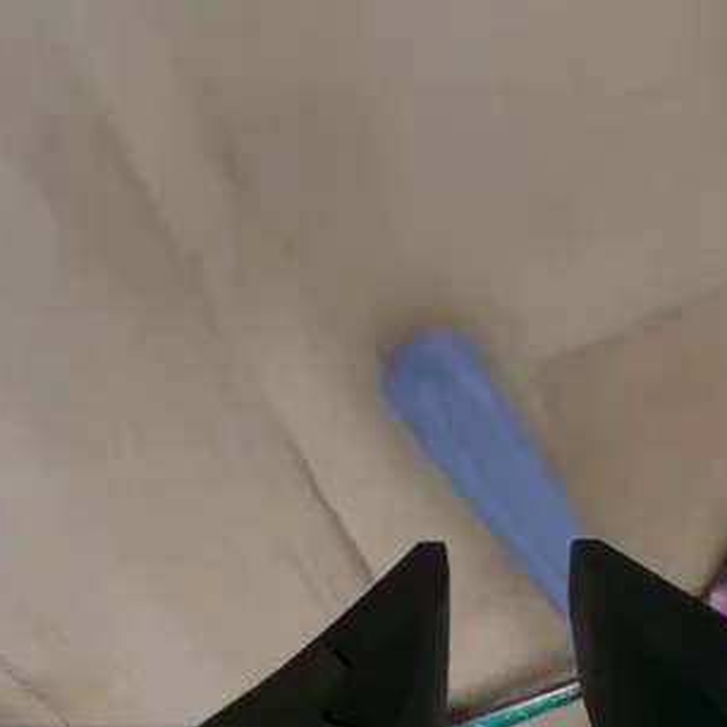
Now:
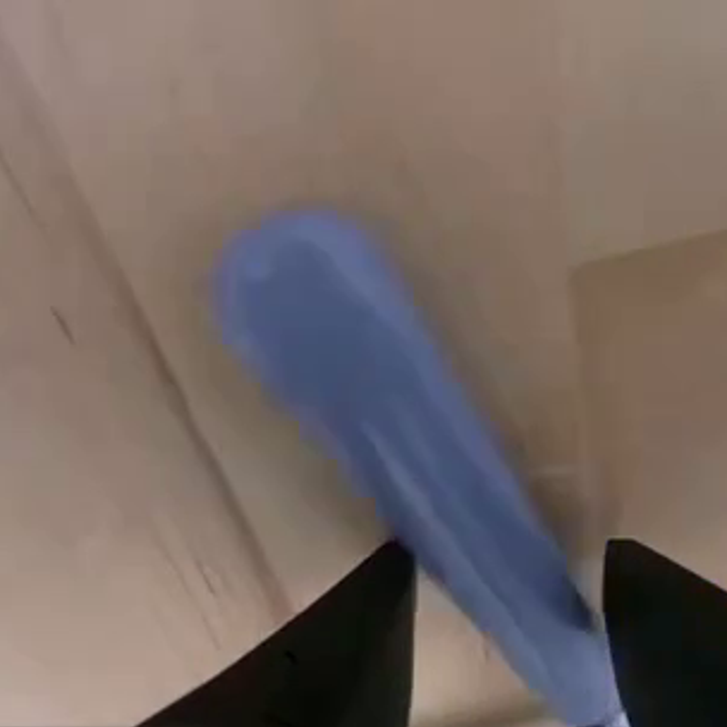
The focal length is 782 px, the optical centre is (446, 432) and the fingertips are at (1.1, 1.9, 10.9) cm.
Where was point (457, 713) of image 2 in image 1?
[513, 667]
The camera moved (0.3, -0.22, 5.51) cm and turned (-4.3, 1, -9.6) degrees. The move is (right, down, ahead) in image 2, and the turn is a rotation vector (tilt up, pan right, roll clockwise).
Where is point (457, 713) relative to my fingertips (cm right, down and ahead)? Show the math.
Same point in image 1: (513, 667)
Lens distortion: small
With the camera's turn undone = (513, 667) rotated by (4.3, -1, 9.6) degrees = (464, 611)
Parallax in y = 611 - 713 = -102 px
Pixels from centre = 611 - 432 = 179 px
Depth = (focal length * move down - pixels from centre * move ahead) / parallax = (782 * (-0.22) - 179 * 5.51) / (-102) = (-172.04 - 986.29) / (-102) = -1158.33 / (-102) = 11.4 cm
Right of the camera = (x - centre x) * depth / focal length = (457 - 446) * 11.4 / 782 = 0.2 cm
Down from the camera = (y - centre y) * depth / focal length = (713 - 432) * 11.4 / 782 = 4.1 cm
Offset = (right, down, depth) - fingertips = (0.2, 4.1, 11.4) - (1.1, 1.9, 10.9) = (-0.9, 2.2, 0.5) cm
Between the fingers? no
